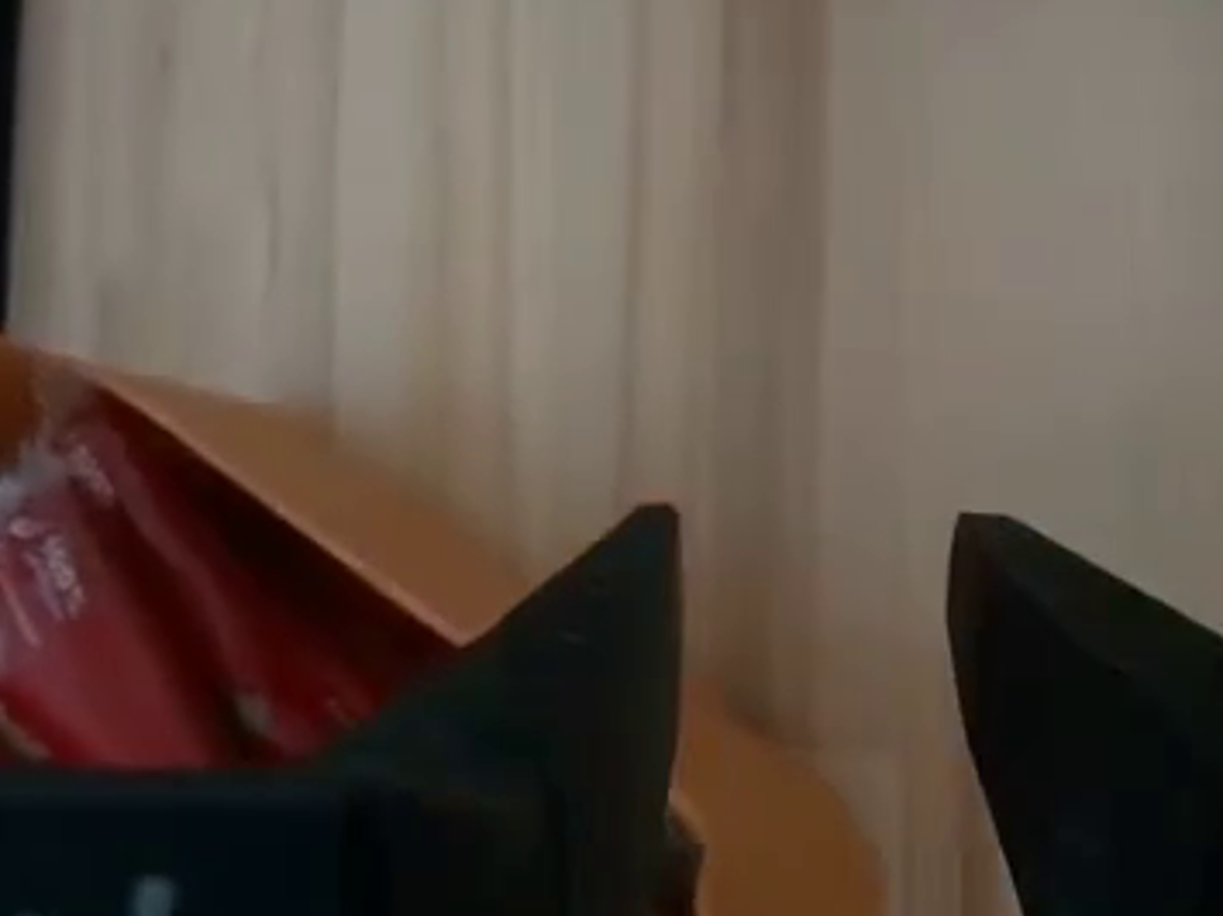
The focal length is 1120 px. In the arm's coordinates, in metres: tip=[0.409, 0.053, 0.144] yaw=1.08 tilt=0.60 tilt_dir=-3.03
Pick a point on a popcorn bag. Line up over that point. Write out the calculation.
Popcorn bag: pixel (139, 590)
Where the gripper would land: (1020, 542)
Offset right in the picture ≈ -0.159 m
Offset up in the picture ≈ -0.009 m
Picture right, in the arm's axes = (cos(yaw), sin(yaw)) = (cos(1.08), sin(1.08)) = (0.471, 0.882)
Picture up, in the arm's axes = (-sin(yaw), cos(yaw)) = (-0.882, 0.471)
Move = offset right × picture right + offset up × picture up = -0.159 × (0.471, 0.882) + (-0.009) × (-0.882, 0.471) = (-0.067, -0.144) m
Target = tip + move = (0.409, 0.053) + (-0.067, -0.144) = (0.342, -0.091) m
Length of the move = √((-0.067)² + (-0.144)²) = 0.159 m
Already lined up (within 0.02 m)? 0.159 ≥ 0.02, so no
